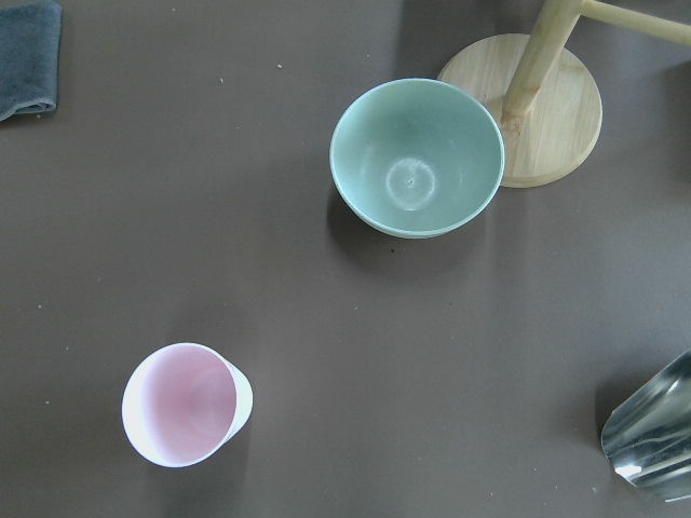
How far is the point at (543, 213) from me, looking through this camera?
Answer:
Somewhere near 0.427 metres.
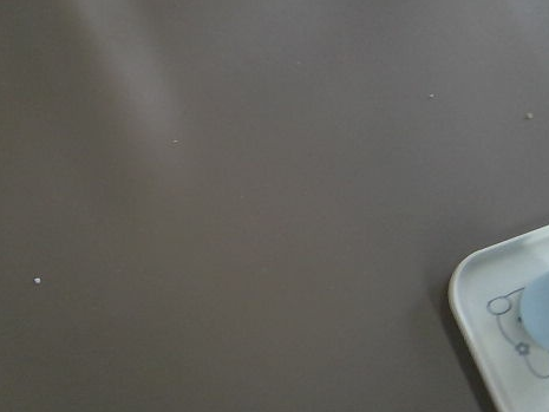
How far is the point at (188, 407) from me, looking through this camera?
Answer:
Somewhere near 0.356 metres.
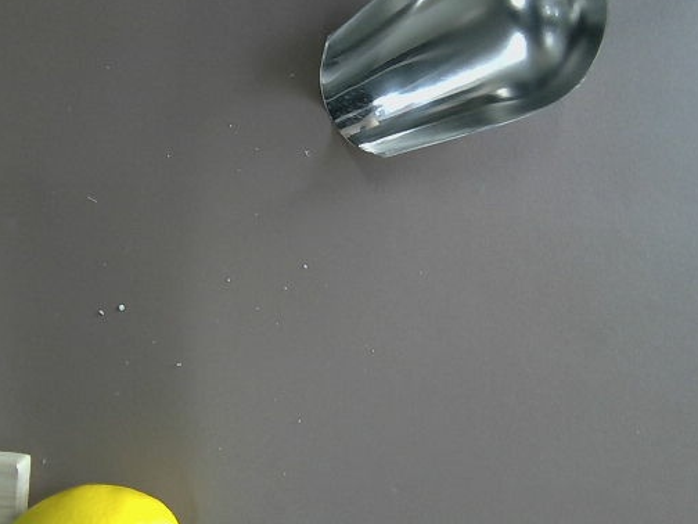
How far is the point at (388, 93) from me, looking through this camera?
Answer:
Somewhere near 0.335 metres.
